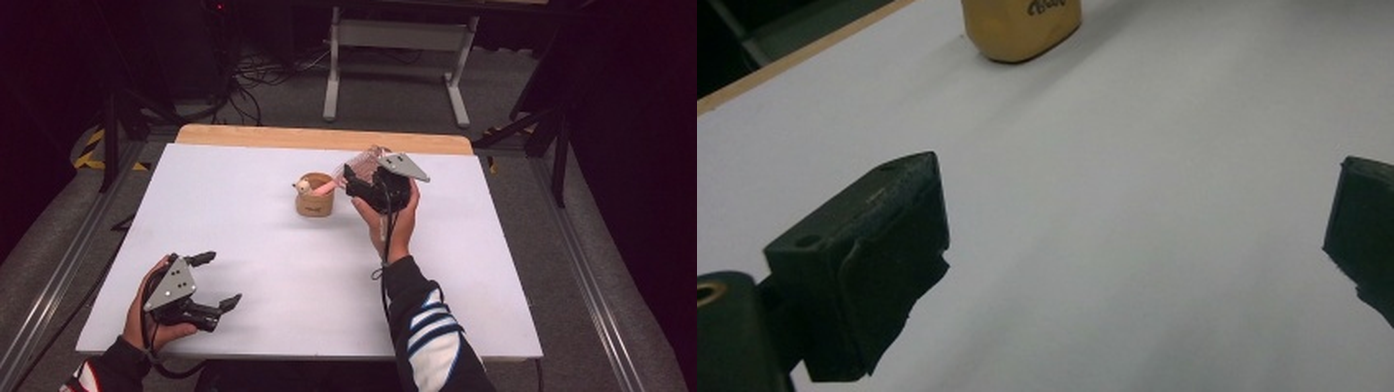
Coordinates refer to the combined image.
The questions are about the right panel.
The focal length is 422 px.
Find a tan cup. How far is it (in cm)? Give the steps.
Pixel: (1016, 6)
Endpoints: (963, 10), (1080, 10)
Size in the image = 1080 - 963 = 117 px
True size ≈ 8.0 cm
Distance = focal length * true size / size in the image = 422 * 8.0 / 117 = 28.9 cm
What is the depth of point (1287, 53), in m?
0.248
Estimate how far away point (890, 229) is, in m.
0.075
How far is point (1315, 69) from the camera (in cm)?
23.3
